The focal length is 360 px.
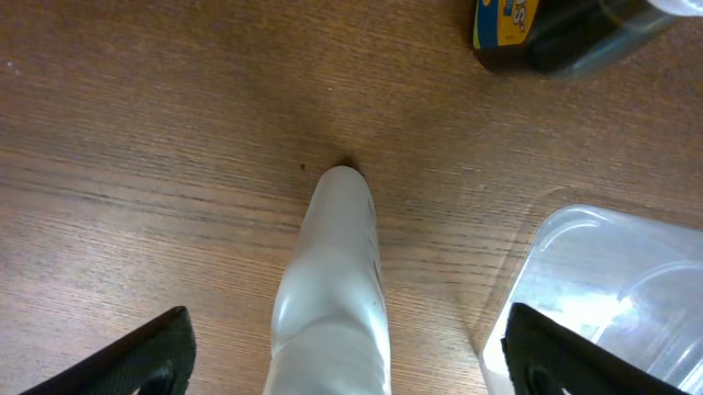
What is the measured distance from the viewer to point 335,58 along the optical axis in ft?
0.521

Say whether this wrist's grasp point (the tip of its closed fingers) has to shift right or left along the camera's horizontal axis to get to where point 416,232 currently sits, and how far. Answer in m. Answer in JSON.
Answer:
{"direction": "right", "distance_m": 0.034}

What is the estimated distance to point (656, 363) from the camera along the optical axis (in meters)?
0.208

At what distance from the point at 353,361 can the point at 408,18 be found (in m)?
0.138

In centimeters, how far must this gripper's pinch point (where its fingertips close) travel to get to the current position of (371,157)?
9.5

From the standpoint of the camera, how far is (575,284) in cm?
19.2

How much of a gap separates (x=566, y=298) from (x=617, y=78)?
0.379 feet

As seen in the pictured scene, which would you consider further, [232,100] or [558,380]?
[232,100]

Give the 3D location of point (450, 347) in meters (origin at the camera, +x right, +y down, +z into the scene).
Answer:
(0.058, 0.088, 0.210)

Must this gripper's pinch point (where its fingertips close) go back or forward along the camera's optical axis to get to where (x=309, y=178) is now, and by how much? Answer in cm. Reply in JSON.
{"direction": "forward", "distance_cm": 8.3}

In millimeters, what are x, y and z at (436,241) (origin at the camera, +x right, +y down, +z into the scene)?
(44, 23, 187)

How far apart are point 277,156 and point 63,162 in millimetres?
111

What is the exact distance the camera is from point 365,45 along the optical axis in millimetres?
157

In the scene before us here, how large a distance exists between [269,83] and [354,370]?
0.433 ft

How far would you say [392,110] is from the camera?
165mm

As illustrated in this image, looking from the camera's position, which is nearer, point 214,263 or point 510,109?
point 510,109

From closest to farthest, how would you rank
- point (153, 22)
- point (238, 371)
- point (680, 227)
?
1. point (153, 22)
2. point (680, 227)
3. point (238, 371)

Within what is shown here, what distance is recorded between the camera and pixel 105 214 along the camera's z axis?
0.189 metres

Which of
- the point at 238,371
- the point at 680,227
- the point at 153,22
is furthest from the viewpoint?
the point at 238,371

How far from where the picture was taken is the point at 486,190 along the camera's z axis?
0.177 metres

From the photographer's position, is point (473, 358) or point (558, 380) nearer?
point (558, 380)

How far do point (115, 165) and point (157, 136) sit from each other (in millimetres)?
29

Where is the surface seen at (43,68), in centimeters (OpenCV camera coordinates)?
(-14.5, -6.1, 16.5)

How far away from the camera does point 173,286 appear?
20.3cm

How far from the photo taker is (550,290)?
194 millimetres

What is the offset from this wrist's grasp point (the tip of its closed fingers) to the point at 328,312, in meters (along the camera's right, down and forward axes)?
(-0.005, -0.007, -0.013)

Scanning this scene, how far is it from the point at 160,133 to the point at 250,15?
0.071 metres
